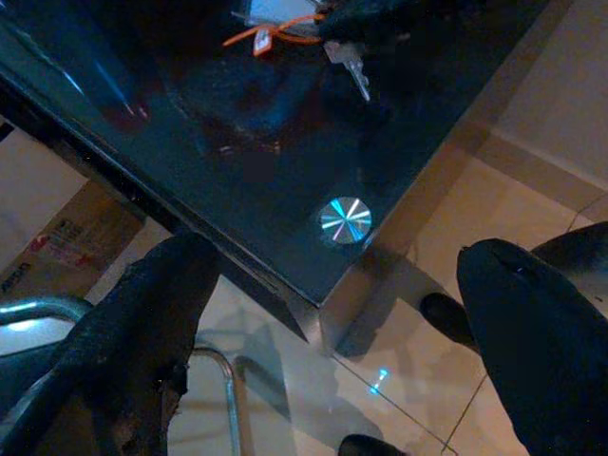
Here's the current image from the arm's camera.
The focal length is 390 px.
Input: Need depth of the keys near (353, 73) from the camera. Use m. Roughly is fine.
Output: I'd estimate 0.25 meters.
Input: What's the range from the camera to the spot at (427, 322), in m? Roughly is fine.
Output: Approximately 0.74 meters.
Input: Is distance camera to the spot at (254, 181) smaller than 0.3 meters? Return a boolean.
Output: True
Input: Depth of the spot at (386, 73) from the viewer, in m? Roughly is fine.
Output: Roughly 0.25 meters from the viewpoint.
